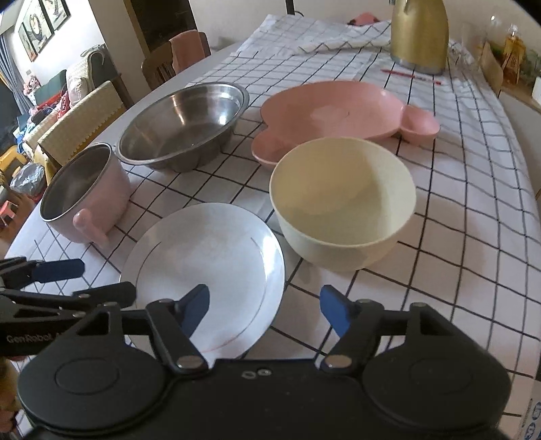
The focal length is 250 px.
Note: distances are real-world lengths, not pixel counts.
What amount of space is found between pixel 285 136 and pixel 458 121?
0.301m

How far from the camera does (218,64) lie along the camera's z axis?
55.3 centimetres

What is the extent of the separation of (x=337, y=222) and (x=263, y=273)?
8.4cm

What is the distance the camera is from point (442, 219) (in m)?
0.212

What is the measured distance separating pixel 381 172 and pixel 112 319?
22.8 centimetres

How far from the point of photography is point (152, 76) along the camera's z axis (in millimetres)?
829

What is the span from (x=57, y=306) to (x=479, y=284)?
0.322 metres

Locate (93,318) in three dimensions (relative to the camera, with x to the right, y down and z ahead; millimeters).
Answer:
(-63, 32, 72)

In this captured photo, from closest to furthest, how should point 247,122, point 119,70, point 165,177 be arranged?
point 165,177, point 247,122, point 119,70

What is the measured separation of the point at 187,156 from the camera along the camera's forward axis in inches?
10.35

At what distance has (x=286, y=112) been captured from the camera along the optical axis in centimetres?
32.5

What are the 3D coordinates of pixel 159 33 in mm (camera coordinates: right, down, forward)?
(-1373, -2546, 2279)

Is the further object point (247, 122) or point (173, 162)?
point (247, 122)

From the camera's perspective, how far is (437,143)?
0.273 meters

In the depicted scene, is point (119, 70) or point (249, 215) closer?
point (249, 215)

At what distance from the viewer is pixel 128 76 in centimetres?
163.8

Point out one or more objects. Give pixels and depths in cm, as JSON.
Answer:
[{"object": "cream bowl", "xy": [342, 203], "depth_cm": 23.8}, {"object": "pink dish", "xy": [335, 112], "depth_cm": 33.1}]

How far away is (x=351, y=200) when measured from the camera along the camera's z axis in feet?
0.779
